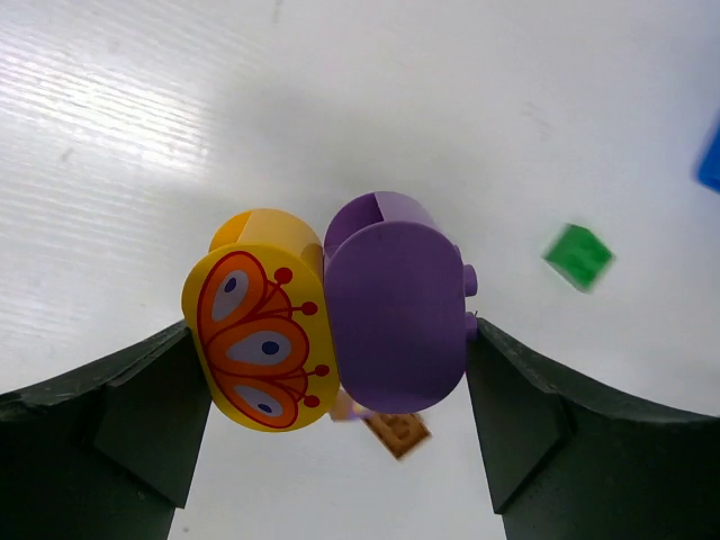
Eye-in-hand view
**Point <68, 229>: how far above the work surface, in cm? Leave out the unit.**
0.0

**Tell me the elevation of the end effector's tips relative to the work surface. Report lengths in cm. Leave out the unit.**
12.7

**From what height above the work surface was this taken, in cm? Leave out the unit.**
26.2

